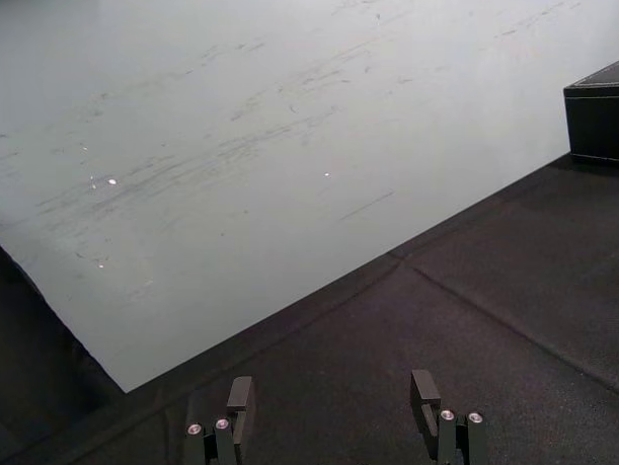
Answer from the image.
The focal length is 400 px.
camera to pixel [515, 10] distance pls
Approx. 72 cm
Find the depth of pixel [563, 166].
Approx. 59 cm
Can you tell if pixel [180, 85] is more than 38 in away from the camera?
No
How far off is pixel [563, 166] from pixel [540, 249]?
Approx. 23 cm
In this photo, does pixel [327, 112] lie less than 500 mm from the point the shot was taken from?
No
